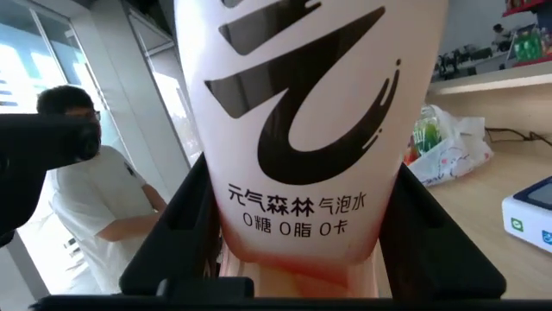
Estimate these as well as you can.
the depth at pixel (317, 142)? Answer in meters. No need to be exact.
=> ~0.07 m
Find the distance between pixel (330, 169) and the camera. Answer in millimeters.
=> ~69 mm
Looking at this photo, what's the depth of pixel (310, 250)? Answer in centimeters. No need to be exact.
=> ~8 cm
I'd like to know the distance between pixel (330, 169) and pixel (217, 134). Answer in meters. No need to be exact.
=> ~0.03 m
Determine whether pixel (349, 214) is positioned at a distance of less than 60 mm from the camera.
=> No
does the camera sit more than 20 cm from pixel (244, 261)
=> No
